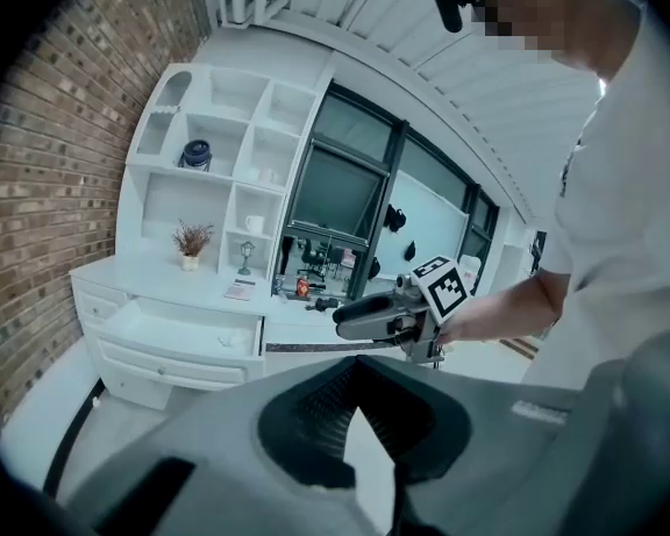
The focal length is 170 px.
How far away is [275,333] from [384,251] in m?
1.429

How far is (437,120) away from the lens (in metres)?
1.398

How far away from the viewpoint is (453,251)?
93.97 inches

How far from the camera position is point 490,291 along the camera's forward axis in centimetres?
256.3

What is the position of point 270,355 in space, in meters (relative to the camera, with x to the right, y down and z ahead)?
(-0.570, 0.754, 1.393)

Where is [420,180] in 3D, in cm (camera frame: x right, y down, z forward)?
(106.5, -111.9, 194.6)

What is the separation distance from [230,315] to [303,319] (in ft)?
2.933

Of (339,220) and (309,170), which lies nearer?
(309,170)

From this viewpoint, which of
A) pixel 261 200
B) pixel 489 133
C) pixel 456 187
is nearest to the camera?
pixel 261 200

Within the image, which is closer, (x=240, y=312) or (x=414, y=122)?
(x=240, y=312)

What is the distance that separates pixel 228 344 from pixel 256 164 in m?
1.040

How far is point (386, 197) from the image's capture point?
67.22 inches

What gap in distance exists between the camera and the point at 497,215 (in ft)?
8.349

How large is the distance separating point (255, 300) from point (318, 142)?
4.717ft

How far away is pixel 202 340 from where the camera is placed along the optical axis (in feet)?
1.854

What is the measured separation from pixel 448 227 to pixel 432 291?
261.7cm

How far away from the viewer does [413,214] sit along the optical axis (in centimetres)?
198.4

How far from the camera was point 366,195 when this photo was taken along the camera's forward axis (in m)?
1.777

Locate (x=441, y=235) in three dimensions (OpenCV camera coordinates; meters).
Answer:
(1.505, -0.475, 2.221)

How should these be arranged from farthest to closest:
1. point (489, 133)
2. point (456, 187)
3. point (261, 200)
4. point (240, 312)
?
1. point (456, 187)
2. point (489, 133)
3. point (261, 200)
4. point (240, 312)

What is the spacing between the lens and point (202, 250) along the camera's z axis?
3.343 feet

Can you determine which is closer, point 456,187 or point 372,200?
point 372,200

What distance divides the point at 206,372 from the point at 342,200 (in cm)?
169.7
